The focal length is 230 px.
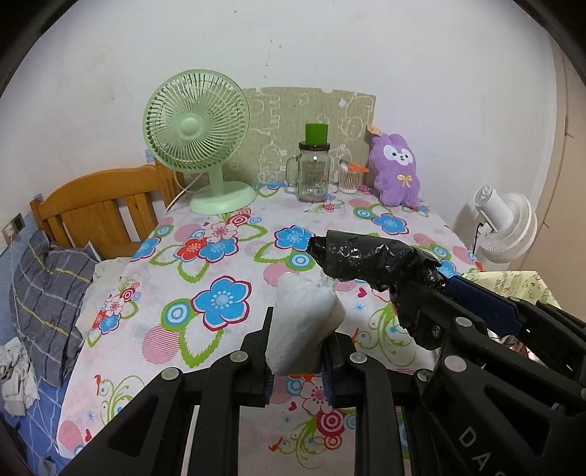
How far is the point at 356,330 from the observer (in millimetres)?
256

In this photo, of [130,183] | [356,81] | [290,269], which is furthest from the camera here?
[130,183]

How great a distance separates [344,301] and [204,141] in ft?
1.177

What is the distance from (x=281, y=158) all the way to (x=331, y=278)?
558 millimetres

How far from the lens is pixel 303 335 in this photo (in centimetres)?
7.1

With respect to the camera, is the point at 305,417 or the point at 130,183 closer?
the point at 305,417

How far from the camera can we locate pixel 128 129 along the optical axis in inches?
18.22

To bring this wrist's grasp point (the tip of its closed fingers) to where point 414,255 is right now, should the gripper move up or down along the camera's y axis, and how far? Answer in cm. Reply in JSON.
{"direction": "up", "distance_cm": 3.5}

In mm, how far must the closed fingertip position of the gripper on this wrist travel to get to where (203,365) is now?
158

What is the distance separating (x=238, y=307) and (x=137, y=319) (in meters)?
0.153

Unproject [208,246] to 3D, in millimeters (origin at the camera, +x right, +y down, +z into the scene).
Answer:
(-158, -17, 388)

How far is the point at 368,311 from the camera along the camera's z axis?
280 mm

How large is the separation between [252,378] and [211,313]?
22.5 cm

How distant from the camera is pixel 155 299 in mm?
283

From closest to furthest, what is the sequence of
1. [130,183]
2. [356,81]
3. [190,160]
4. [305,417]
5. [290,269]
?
[305,417] → [290,269] → [190,160] → [356,81] → [130,183]

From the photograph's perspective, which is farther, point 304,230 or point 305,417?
point 304,230

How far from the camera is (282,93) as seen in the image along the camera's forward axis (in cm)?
47.7

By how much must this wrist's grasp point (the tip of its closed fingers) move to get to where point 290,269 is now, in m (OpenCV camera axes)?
(-0.008, -0.014, 0.213)

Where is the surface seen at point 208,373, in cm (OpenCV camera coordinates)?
(-3.1, 4.1, 6.7)

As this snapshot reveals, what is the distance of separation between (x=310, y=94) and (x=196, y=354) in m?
0.616

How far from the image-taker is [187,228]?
0.438 metres

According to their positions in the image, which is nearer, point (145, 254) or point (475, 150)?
point (145, 254)

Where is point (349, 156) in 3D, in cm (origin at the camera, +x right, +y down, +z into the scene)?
(15.5, -28.9, 59.5)

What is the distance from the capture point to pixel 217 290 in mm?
305

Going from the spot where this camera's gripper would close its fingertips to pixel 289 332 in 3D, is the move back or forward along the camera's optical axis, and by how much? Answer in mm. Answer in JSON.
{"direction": "back", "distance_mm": 60}

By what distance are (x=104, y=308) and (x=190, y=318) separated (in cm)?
16.8

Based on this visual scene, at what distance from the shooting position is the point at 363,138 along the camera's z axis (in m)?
0.561
